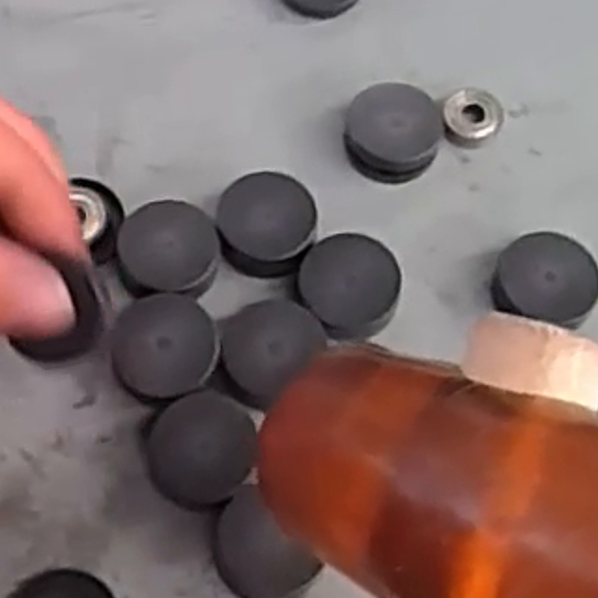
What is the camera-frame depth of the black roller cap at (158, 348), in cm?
35.0
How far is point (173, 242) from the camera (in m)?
0.36
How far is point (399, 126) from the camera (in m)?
0.39
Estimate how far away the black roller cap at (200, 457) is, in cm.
33.7
